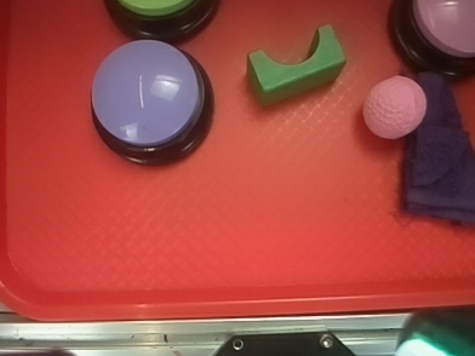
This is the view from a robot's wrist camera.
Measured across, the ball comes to 4.2 centimetres.
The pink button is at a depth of 26.1 centimetres.
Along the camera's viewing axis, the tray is 29.4 centimetres out.
